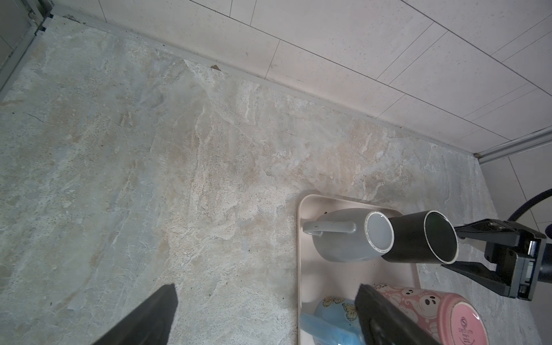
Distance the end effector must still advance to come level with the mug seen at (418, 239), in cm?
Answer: About 17.8cm along the axis.
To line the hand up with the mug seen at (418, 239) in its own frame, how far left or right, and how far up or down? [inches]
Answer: It's 9.9in right and 5.0in down.
